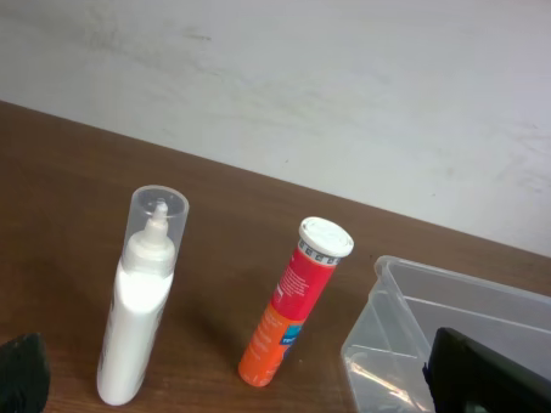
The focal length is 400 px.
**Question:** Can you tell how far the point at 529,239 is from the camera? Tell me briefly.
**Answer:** 77.5 cm or so.

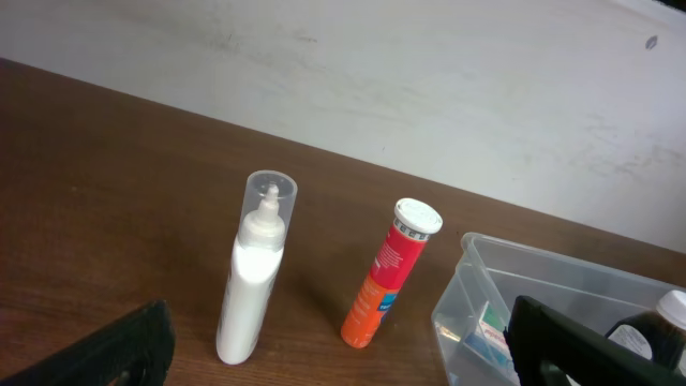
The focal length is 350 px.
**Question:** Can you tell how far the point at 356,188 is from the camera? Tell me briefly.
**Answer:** 54.1 cm or so.

